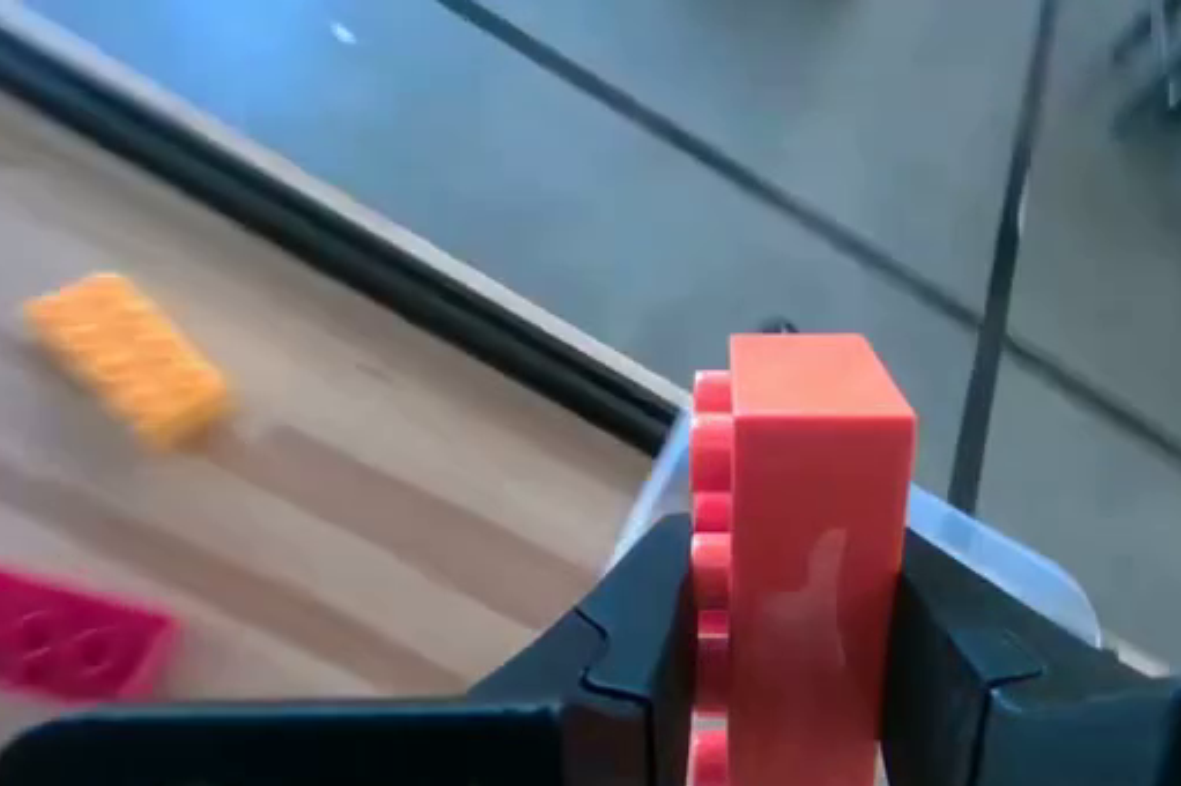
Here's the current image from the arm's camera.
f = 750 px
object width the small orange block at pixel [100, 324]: 1.4 inches
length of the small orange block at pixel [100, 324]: 2.7 inches
